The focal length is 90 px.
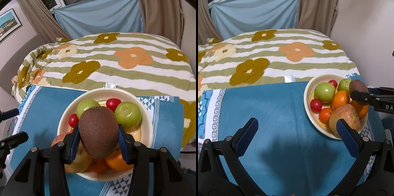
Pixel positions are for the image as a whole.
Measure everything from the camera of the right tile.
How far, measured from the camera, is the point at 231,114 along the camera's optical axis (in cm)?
21.2

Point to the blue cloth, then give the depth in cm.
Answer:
(271,108), 23.7 cm

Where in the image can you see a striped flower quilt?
[271, 57]

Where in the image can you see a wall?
[366, 30]

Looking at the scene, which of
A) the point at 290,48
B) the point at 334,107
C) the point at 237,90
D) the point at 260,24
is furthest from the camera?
the point at 260,24

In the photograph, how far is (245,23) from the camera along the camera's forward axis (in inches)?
33.47

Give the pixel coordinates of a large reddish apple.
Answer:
(345, 117)

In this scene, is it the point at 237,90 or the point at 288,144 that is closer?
the point at 288,144

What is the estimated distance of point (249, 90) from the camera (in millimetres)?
261

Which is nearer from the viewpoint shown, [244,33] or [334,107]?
[334,107]

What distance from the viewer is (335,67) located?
607 mm

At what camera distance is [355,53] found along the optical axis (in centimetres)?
75.9

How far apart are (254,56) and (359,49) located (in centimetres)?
99.5

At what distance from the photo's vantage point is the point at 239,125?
202 millimetres

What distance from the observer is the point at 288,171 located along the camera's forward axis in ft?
0.528

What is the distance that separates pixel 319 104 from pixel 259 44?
0.804 metres

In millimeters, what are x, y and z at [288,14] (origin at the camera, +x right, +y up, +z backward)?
(-117, 1187, -917)

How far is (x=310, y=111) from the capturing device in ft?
0.699

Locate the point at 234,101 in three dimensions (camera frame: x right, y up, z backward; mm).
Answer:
(-184, -12, -235)

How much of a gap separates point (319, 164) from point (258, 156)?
0.144 metres

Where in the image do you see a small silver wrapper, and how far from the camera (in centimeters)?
(289,78), 53.1 centimeters

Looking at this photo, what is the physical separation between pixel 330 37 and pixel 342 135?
145.5 cm
